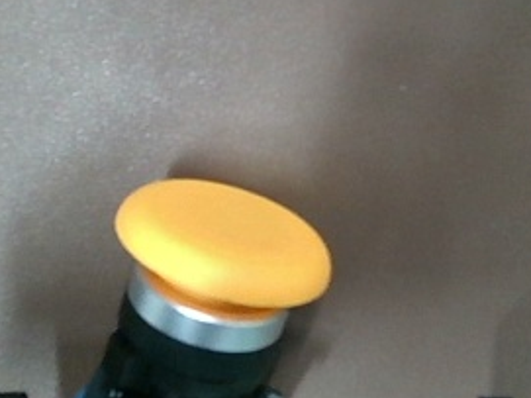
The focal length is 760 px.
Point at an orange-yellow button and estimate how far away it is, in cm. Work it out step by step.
Pixel: (220, 242)
Opposite edges: (116, 223), (330, 264)
Size in the image = √((330 - 116)² + (264 - 223)²) = 218 px
True size ≈ 3.7 cm
Distance = focal length · true size / size in the image = 760 · 3.7 / 218 = 12.9 cm
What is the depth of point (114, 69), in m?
0.147
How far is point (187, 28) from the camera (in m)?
0.146
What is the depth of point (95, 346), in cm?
15.7
